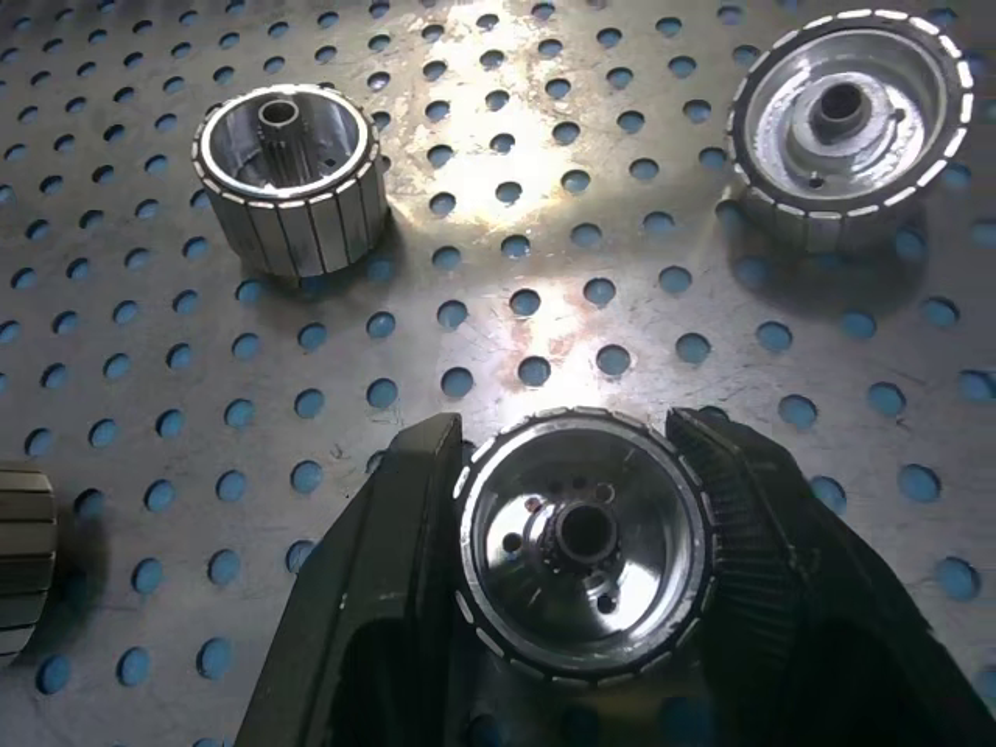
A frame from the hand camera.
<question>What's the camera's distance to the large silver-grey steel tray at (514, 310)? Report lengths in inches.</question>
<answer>5.1 in</answer>
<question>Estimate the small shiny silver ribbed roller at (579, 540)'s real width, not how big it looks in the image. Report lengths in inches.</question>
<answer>1.4 in</answer>
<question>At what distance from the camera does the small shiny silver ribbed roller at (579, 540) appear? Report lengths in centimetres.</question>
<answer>8.6 cm</answer>
